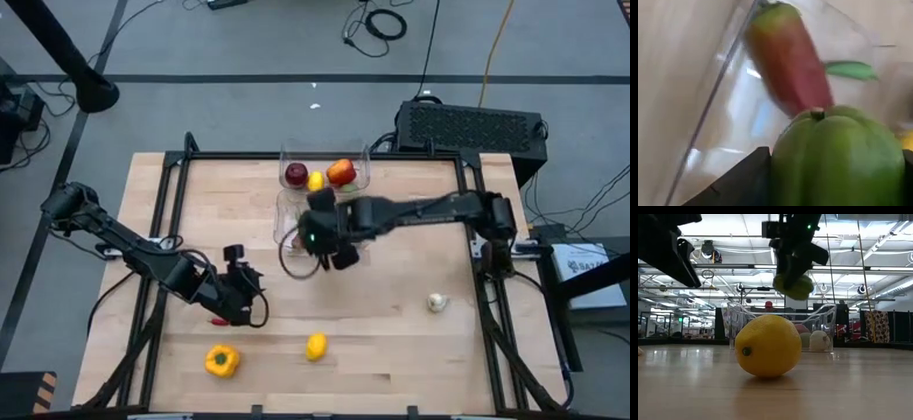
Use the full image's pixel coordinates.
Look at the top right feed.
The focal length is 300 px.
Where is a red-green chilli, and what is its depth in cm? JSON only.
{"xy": [786, 58], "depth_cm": 22.2}
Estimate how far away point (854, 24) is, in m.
0.286
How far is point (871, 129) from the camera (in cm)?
9.2
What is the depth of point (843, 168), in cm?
8.3
